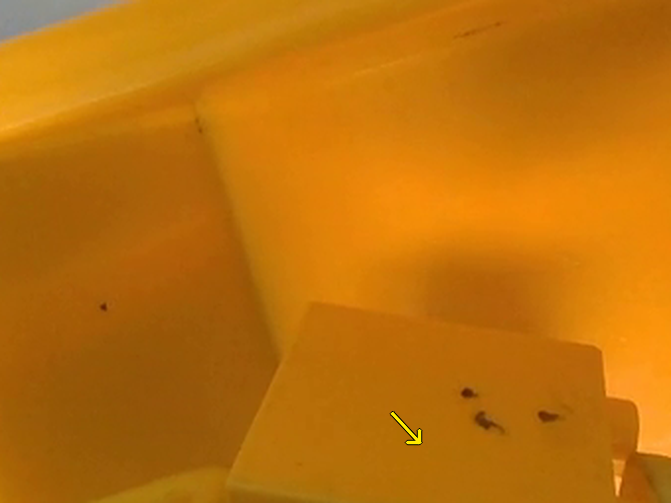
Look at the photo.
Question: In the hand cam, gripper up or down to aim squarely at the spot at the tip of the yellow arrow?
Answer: up

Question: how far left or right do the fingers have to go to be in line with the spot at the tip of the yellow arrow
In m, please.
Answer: left: 0.002 meters

